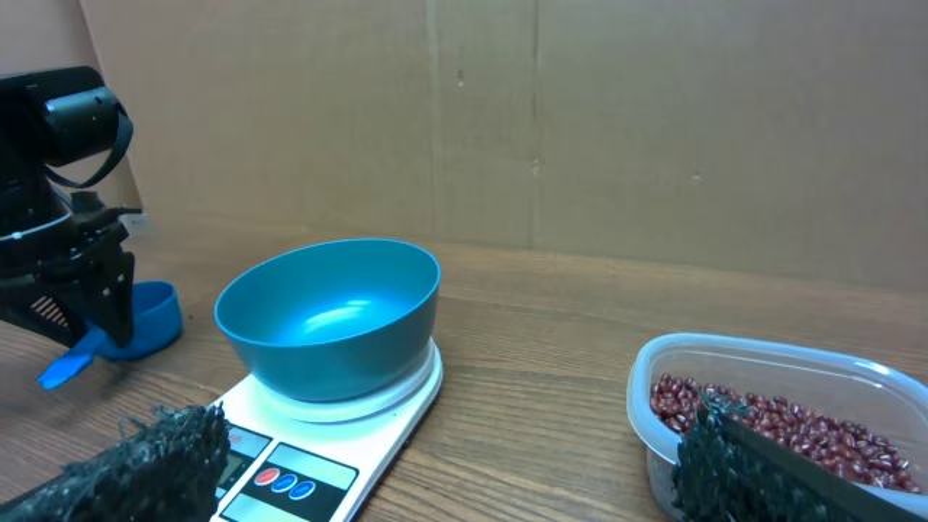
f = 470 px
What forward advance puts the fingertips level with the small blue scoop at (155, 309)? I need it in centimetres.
30.1 centimetres
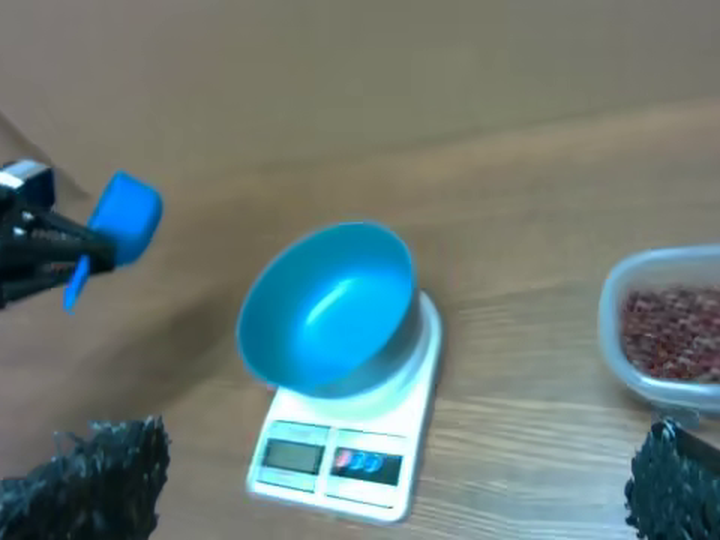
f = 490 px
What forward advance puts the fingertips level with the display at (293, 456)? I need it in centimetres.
24.7 centimetres
